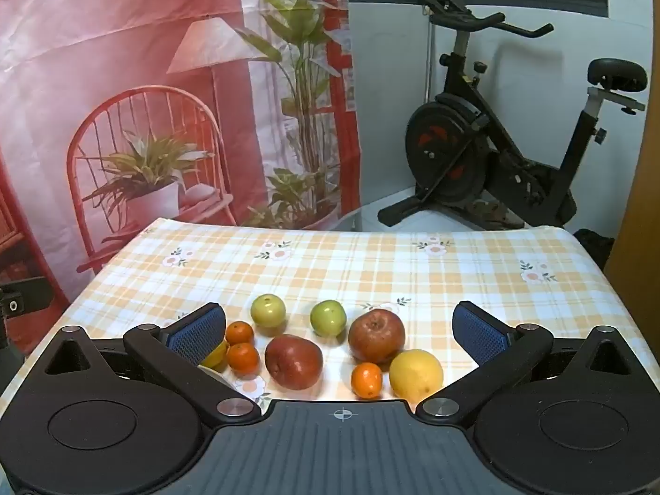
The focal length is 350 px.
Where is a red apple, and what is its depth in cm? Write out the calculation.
Pixel: (377, 333)
Edge pixels: (351, 350), (401, 322)
Size in pixels = √((401 - 351)² + (350 - 322)²) = 57 px
Physical size ≈ 6.5 cm
Depth = focal length × physical size / size in pixels = 350 × 6.5 / 57 = 39.9 cm
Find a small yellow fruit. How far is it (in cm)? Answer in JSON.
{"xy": [416, 374], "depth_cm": 31.7}
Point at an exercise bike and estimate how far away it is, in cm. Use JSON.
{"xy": [462, 153], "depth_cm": 135.5}
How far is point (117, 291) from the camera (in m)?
0.528
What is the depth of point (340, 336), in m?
0.432
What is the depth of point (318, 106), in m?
1.034
